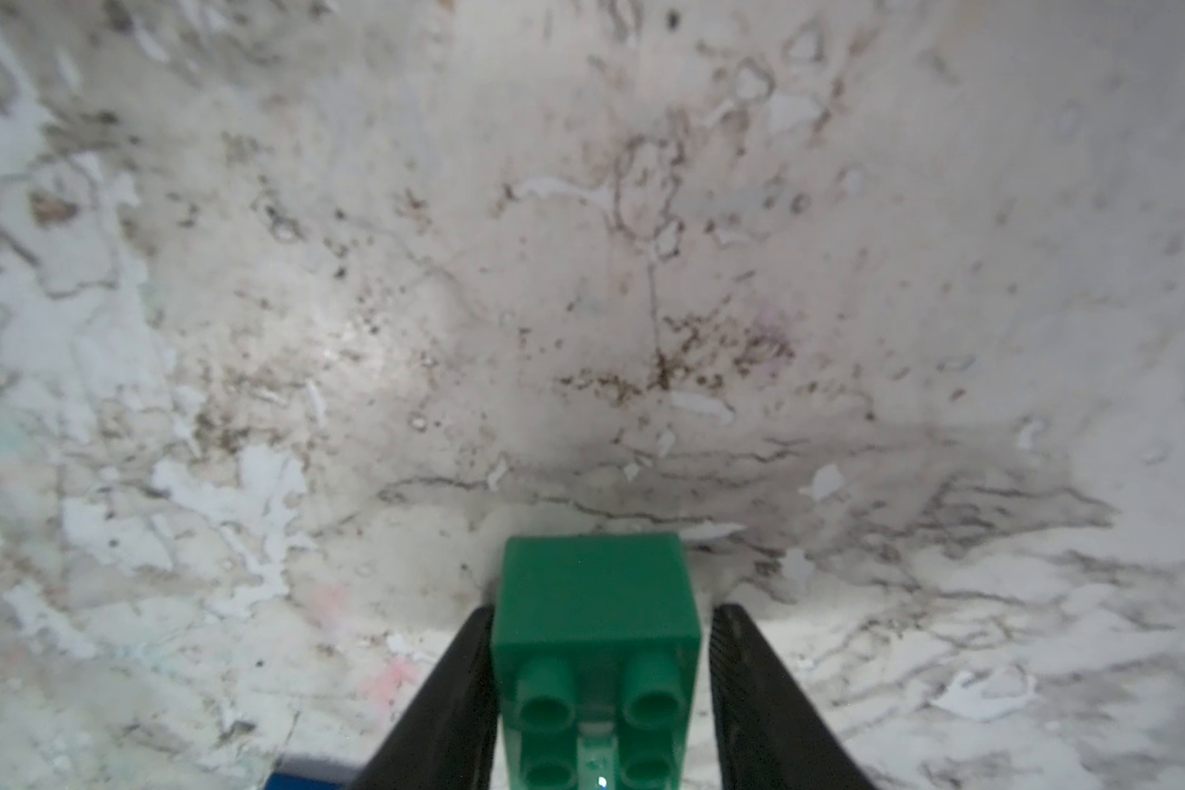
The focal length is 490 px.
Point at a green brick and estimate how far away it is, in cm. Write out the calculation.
Pixel: (598, 634)
Edges: (494, 667), (696, 667)
Apparent size = 696 − 494 = 202 px
Actual size ≈ 3.1 cm
Depth = focal length × actual size / apparent size = 490 × 3.1 / 202 = 7.5 cm
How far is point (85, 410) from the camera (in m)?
0.073
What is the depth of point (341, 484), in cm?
8.1
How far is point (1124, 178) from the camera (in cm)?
6.6
